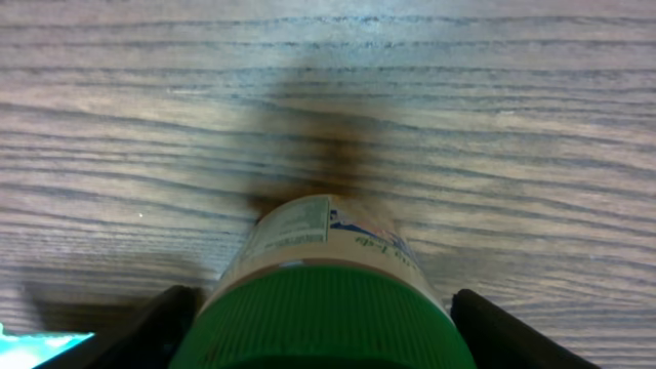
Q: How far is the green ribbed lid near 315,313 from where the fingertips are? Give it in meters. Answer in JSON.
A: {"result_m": 0.039}
